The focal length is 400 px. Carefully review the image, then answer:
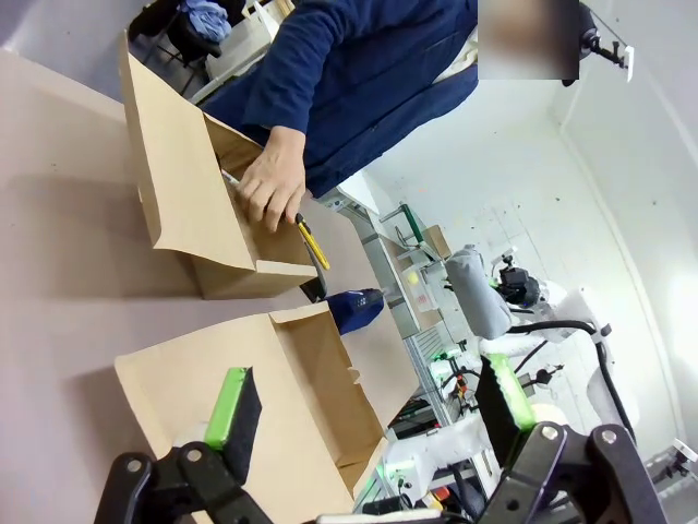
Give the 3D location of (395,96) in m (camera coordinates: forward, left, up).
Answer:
(0.776, -0.097, 0.359)

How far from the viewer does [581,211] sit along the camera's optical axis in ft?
9.899

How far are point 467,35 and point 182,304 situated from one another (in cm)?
74.1

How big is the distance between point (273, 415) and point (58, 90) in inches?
17.41

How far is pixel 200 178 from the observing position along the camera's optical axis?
1.302 ft

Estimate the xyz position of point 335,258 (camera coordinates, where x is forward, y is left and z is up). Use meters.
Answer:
(0.983, 0.034, 0.024)

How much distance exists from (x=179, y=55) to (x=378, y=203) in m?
1.548

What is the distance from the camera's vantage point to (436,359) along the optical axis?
7.531 ft

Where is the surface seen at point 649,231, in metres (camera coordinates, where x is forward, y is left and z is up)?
(2.543, -2.431, 0.289)

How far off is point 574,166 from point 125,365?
12.156 feet

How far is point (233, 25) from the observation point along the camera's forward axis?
2.049 meters

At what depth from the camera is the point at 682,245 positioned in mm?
2212

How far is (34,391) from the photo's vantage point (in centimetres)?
22.1

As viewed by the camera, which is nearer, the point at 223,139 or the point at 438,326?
the point at 223,139

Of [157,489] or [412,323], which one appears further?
[412,323]

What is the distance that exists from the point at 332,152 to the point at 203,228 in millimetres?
562

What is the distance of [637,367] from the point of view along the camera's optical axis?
265.4 centimetres

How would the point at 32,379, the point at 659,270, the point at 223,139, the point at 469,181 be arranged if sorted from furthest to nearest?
the point at 469,181 > the point at 659,270 > the point at 223,139 > the point at 32,379

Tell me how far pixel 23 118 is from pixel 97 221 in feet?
0.475

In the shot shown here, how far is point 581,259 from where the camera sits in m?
2.967

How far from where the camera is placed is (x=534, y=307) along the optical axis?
95.0cm

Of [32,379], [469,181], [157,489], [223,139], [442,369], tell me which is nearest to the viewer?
[157,489]

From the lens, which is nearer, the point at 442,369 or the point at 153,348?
the point at 153,348
